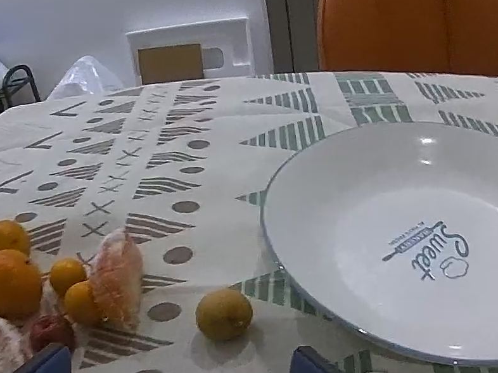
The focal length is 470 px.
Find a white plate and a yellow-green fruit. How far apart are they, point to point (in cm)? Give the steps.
White plate: at (452, 245), depth ~ 24.7 cm
Yellow-green fruit: at (223, 311), depth ~ 22.7 cm
Gap in the image plane ~ 14.3 cm
Depth gap = 24.7 - 22.7 = 2.0 cm
Straight-line distance = sqrt(gap in the image plane**2 + depth gap**2) = sqrt(14.3**2 + 2.0**2) = 14.4 cm
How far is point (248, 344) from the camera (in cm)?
23.0
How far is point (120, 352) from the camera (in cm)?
24.2
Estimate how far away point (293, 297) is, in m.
0.25
